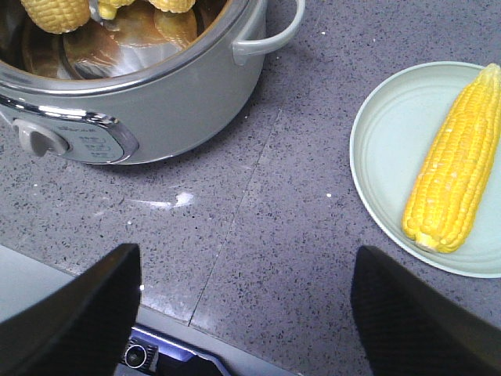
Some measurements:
[request] Is the corn at (58, 17) inside 0.1 m of the manipulator's finger tips?
[reply] no
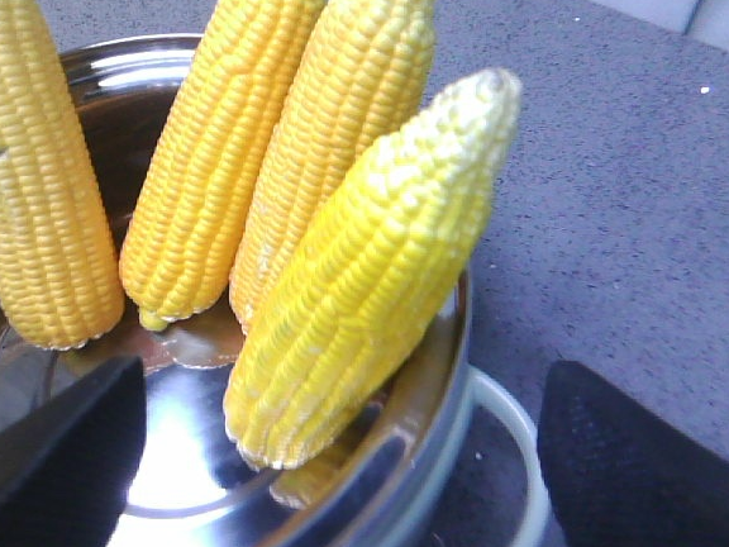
[request] Is the corn at (381, 255) inside 0.097 m of the manipulator's finger tips?
[reply] yes
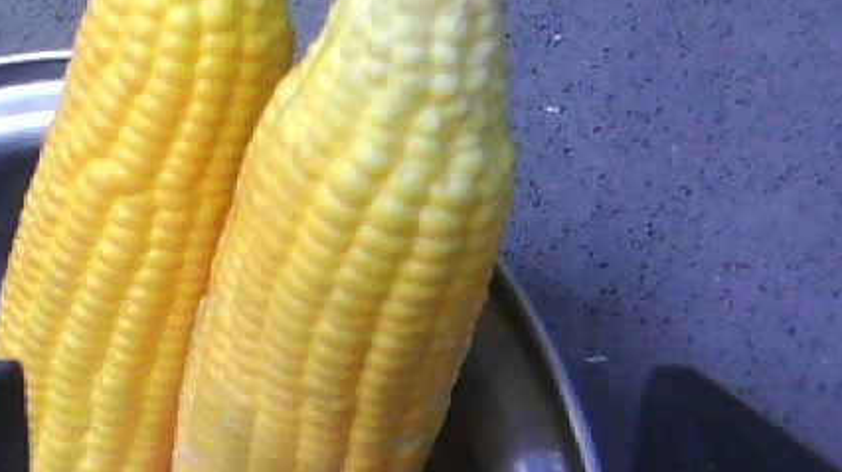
[request] Is the corn at (354, 259) inside 0.049 m of the manipulator's finger tips?
[reply] yes
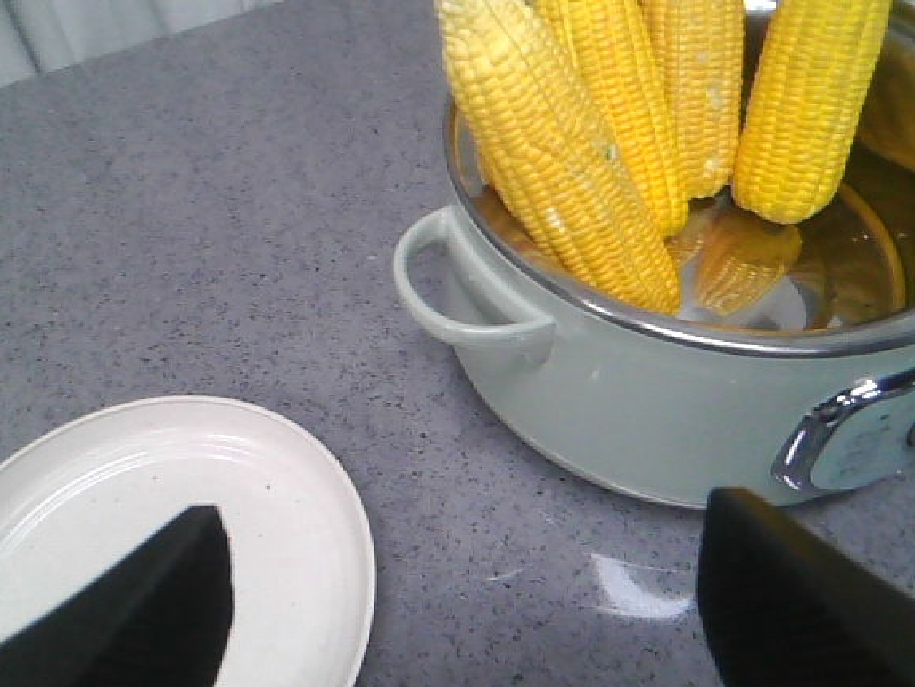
[request] Is the pot inside 0.1 m of the manipulator's finger tips?
[reply] no
